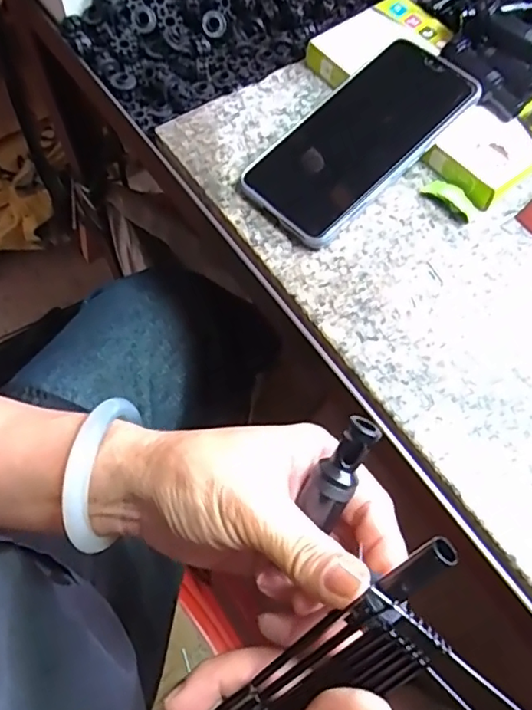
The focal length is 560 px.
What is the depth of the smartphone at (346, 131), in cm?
36.5
